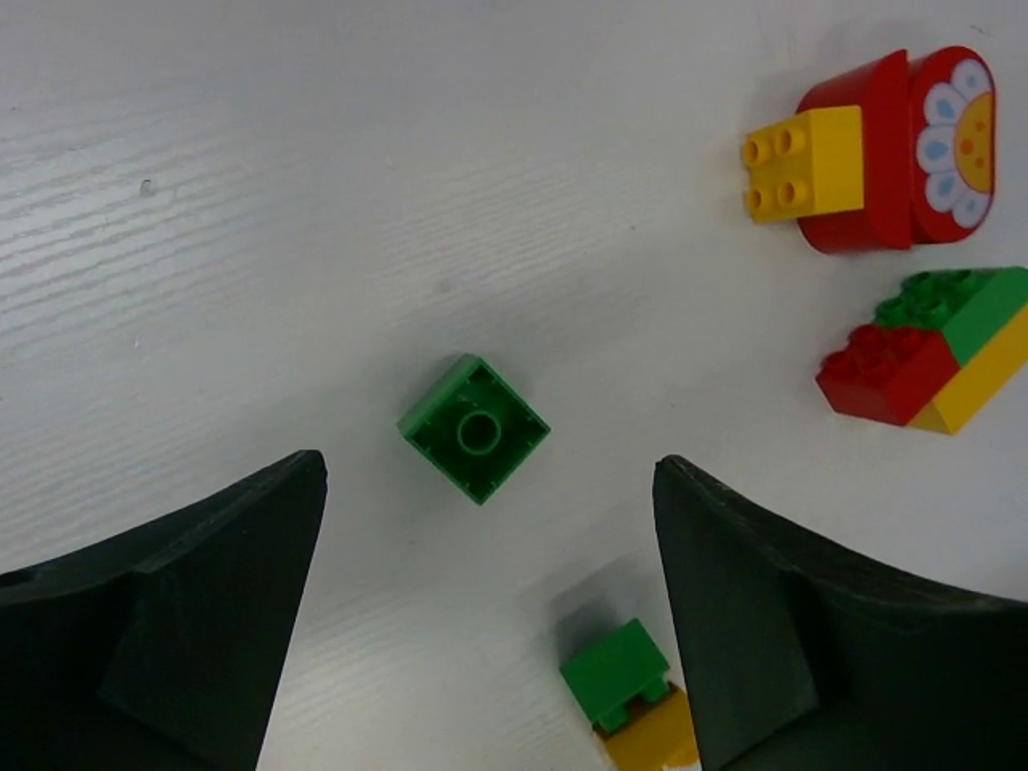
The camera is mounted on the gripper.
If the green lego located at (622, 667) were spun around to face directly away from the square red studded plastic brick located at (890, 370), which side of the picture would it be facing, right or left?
left
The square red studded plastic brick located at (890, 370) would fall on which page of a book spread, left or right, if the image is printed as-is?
right
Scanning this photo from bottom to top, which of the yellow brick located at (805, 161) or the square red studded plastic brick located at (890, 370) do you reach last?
the yellow brick
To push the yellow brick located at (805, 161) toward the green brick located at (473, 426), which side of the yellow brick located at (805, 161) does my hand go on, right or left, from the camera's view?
right
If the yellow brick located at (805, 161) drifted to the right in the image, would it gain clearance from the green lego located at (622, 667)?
yes
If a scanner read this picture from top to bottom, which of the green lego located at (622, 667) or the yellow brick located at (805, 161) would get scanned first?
the yellow brick
